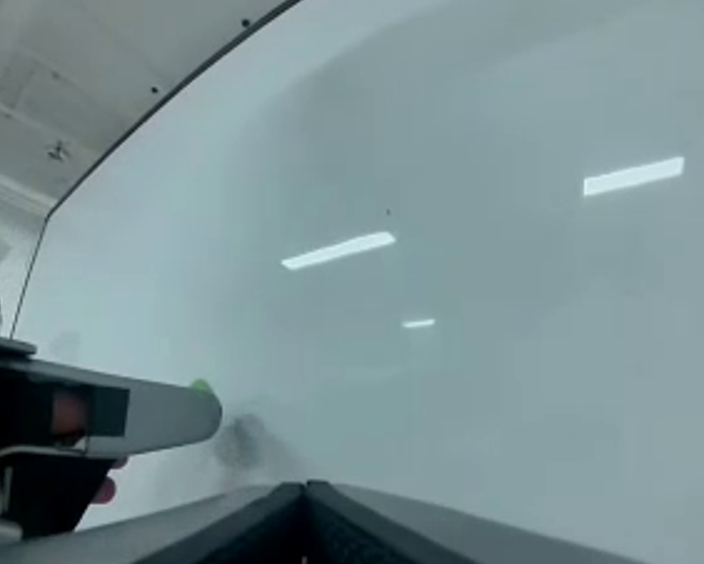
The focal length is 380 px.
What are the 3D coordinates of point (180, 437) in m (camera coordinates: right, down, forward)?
(-0.076, 0.070, 0.151)

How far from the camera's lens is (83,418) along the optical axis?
0.379 ft

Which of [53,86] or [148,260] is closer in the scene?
[148,260]

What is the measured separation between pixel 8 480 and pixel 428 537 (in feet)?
0.508

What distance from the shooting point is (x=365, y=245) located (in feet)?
0.640

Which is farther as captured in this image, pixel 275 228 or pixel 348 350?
pixel 275 228

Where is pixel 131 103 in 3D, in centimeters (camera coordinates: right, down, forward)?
(-172.2, -144.8, 254.5)

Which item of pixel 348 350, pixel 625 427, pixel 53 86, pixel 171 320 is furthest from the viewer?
pixel 53 86

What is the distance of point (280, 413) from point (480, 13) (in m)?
0.265

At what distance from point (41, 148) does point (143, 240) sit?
311.3 centimetres

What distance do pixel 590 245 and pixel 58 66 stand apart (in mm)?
3365

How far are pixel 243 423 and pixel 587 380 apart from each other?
170 millimetres

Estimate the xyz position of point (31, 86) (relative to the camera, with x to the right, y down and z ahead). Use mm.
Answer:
(-2460, -1583, 2158)

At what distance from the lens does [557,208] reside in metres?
0.149

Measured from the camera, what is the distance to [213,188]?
30.0cm

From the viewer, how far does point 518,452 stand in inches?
5.00

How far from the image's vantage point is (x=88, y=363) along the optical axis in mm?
340

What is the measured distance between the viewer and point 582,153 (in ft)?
0.490

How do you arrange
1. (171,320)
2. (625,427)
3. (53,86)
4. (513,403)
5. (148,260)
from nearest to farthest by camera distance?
(625,427) → (513,403) → (171,320) → (148,260) → (53,86)

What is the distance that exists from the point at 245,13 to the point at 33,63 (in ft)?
5.491

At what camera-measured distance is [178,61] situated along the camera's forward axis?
2290 millimetres

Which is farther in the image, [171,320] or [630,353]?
[171,320]

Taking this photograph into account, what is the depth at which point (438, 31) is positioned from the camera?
0.220 metres
